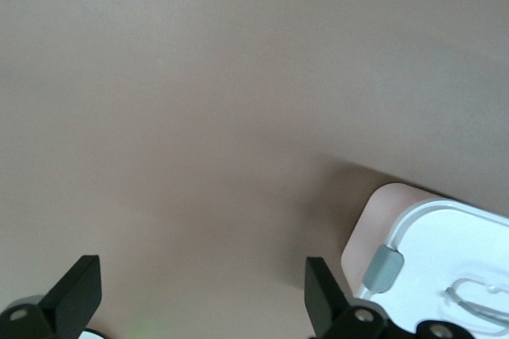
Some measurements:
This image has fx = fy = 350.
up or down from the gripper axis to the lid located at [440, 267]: down
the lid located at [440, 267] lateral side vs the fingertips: right
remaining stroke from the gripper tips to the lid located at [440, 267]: 0.290 m
